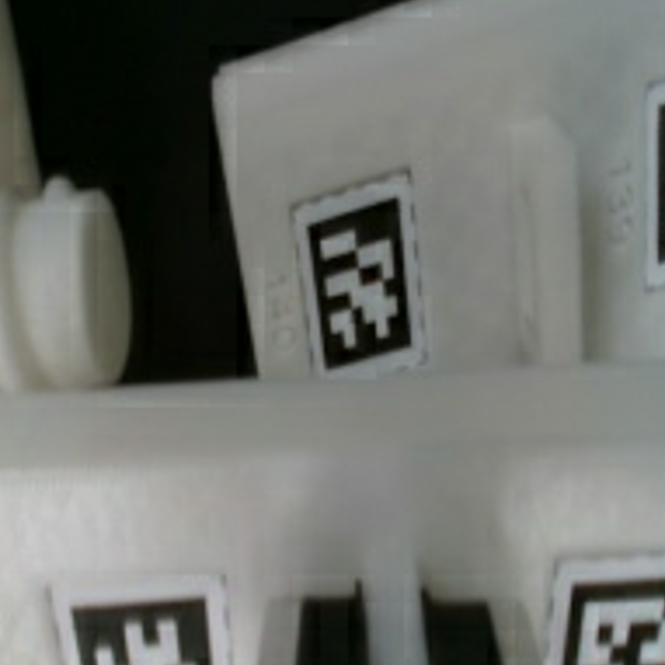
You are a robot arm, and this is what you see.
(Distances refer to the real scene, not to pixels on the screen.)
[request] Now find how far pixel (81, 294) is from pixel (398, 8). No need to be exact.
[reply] Approx. 7 cm
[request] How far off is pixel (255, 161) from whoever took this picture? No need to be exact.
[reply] Approx. 12 cm
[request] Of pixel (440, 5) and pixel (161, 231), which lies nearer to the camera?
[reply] Pixel (440, 5)
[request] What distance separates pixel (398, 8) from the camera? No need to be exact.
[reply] Approx. 11 cm
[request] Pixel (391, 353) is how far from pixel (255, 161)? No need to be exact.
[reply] Approx. 4 cm
